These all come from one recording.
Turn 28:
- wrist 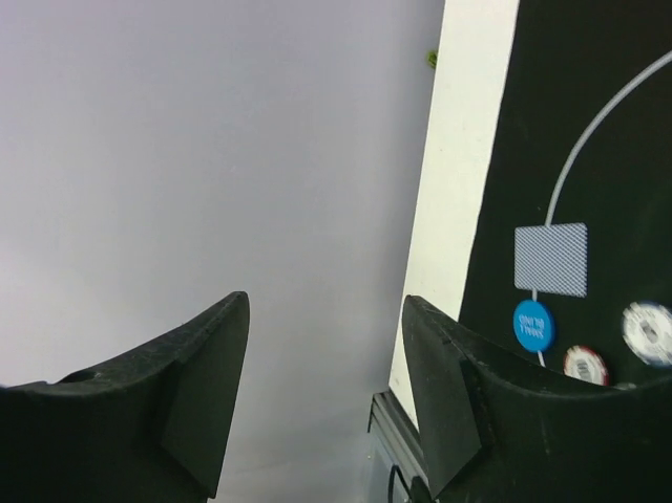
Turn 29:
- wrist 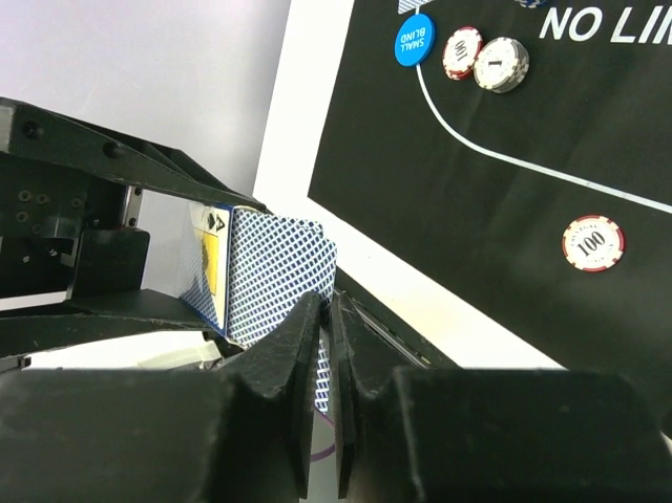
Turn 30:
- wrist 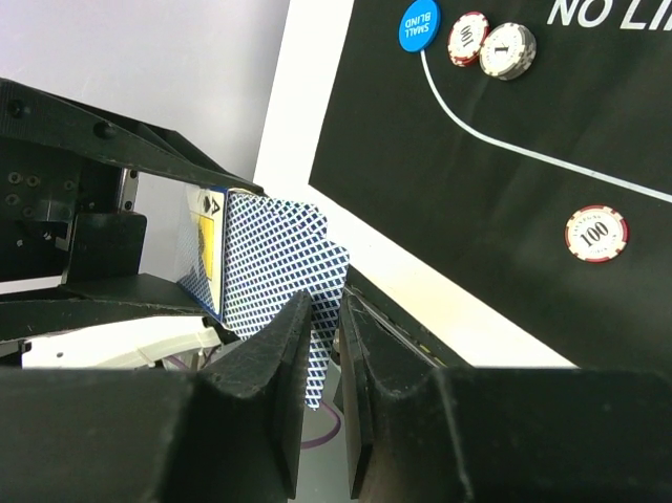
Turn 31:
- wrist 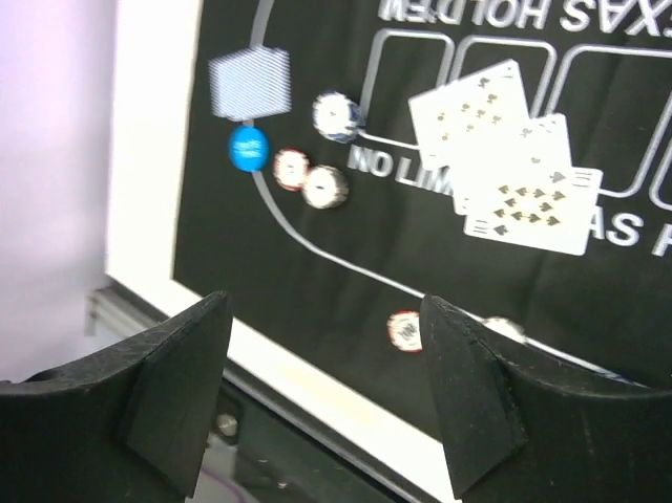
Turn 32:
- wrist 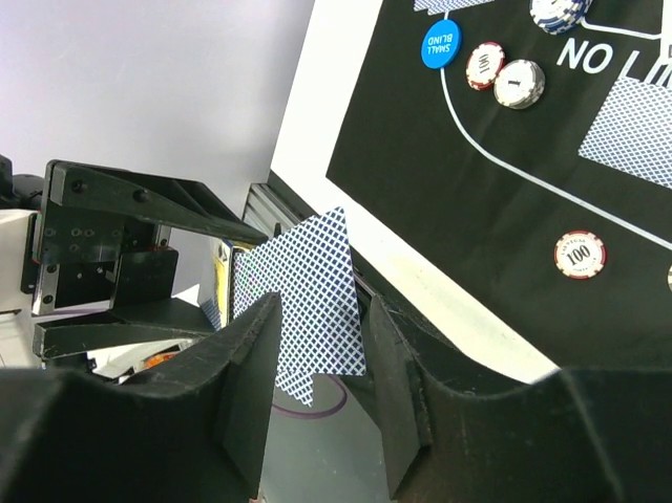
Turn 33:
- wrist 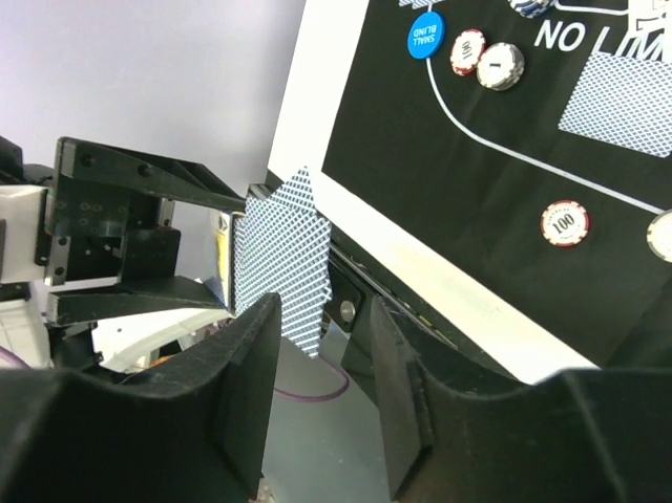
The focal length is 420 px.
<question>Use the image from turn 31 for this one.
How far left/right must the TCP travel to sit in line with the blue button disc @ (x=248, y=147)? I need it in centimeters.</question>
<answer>left 9.4 cm</answer>
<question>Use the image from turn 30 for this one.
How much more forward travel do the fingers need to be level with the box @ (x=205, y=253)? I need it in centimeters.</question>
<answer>about 5.6 cm</answer>
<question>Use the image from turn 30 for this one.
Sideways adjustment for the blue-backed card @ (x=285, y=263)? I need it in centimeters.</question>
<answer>left 1.6 cm</answer>
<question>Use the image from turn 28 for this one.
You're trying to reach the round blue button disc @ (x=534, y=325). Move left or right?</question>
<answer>right</answer>
